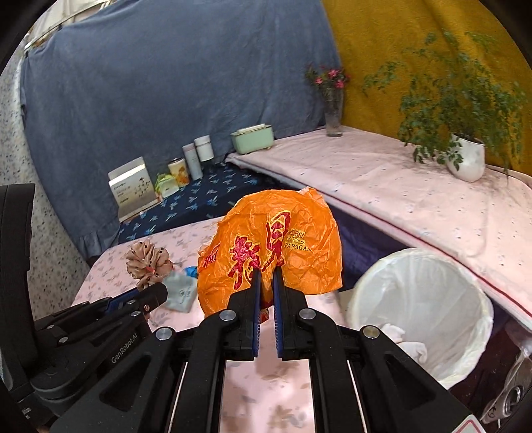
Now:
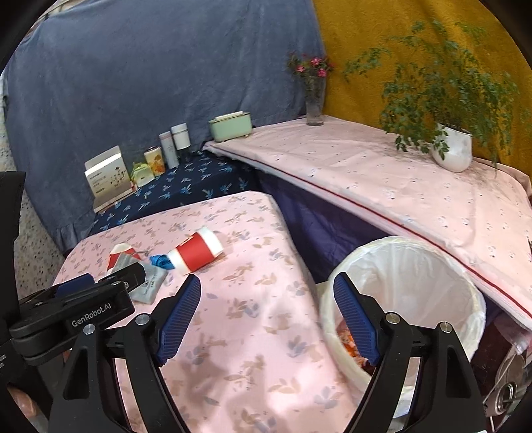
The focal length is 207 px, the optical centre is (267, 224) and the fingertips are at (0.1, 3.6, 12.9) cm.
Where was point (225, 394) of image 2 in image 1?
[261, 393]
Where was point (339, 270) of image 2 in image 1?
[363, 280]
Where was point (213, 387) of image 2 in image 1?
[250, 387]
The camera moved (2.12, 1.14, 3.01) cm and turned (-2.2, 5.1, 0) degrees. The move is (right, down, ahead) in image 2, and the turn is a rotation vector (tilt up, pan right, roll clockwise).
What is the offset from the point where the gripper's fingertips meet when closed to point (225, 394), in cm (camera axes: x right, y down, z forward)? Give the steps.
Match in image 1: (261, 393)
Lens distortion: too large to triangulate
Estimated depth ≈ 16.5 cm
Right of the camera ≈ -4.6 cm
Down from the camera ≈ 18.7 cm
From the fingertips = (right, down, depth) - fingertips = (-4.6, 18.7, 16.5) - (0.1, 3.6, 12.9) = (-4.7, 15.1, 3.6) cm
Between the fingers? no
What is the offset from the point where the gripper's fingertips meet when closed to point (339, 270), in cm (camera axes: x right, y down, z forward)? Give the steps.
Match in image 1: (363, 280)
Lens distortion: too large to triangulate
Estimated depth ≈ 26.7 cm
Right of the camera ≈ 9.9 cm
Down from the camera ≈ 6.4 cm
From the fingertips = (right, down, depth) - fingertips = (9.9, 6.4, 26.7) - (0.1, 3.6, 12.9) = (9.8, 2.8, 13.8) cm
Between the fingers? no
